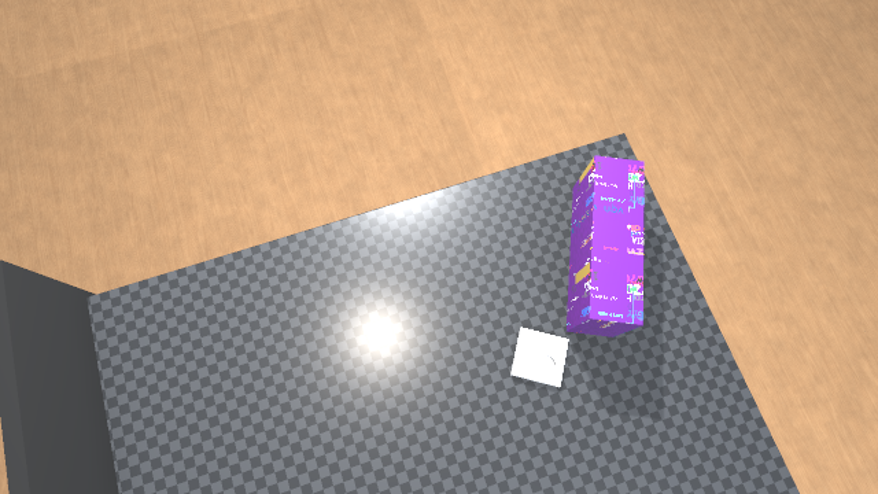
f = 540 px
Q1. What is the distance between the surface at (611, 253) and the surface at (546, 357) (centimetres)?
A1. 18.0 centimetres

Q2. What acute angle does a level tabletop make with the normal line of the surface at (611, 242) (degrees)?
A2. 90 deg

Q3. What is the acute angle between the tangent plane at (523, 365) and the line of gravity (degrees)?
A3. 90 deg

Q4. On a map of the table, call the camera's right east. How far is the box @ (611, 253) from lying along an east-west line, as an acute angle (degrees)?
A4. 83 deg

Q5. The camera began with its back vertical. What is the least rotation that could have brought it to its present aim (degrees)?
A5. 73 deg

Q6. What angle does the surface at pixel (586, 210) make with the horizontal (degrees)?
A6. 89 deg

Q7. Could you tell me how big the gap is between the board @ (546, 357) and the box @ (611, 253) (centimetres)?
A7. 1.2 centimetres

